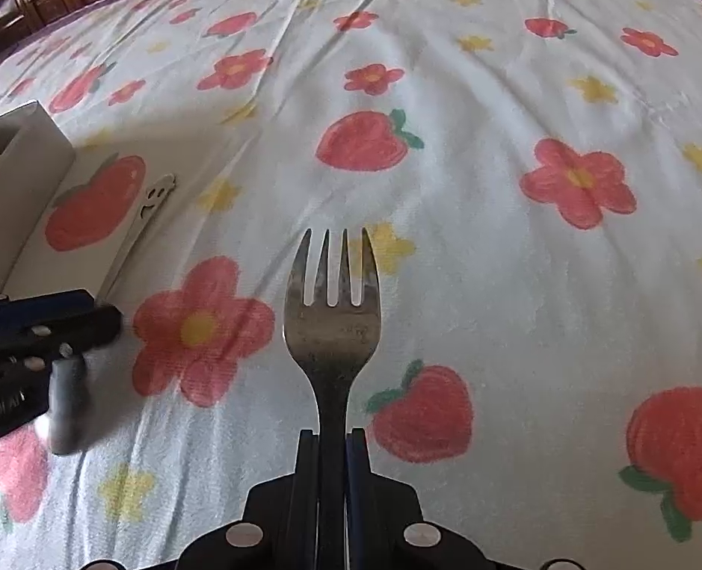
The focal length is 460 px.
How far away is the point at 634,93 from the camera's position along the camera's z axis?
8.68 inches

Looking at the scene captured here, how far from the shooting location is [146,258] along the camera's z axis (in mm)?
215

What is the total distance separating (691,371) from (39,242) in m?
0.351

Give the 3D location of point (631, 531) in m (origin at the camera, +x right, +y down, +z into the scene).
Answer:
(0.092, 0.076, 0.112)

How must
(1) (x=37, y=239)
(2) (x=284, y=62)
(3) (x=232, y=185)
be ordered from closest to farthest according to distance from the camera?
(3) (x=232, y=185) → (1) (x=37, y=239) → (2) (x=284, y=62)

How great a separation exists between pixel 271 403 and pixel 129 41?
46.0cm

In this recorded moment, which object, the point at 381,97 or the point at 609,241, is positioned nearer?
the point at 609,241

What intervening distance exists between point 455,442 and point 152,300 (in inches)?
5.73

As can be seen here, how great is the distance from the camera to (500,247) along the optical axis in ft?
0.585

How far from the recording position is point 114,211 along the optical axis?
243 mm

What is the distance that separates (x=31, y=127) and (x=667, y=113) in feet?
1.310

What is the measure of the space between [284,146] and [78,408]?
168mm

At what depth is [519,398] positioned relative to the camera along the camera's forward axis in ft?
0.474

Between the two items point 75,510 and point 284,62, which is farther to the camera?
point 284,62

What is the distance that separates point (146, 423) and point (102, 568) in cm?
11.3

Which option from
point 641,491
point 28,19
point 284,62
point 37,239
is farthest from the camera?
point 28,19

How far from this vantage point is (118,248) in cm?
22.4

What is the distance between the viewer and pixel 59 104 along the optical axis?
0.371 m

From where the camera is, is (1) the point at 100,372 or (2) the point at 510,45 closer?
(1) the point at 100,372

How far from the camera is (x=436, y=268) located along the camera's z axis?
0.586 ft

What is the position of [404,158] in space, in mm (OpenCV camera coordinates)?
(26, -61, 216)

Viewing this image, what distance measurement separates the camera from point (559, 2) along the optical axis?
0.295 m

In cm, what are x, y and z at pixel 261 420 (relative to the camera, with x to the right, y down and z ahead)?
(-3.2, 4.8, 15.8)
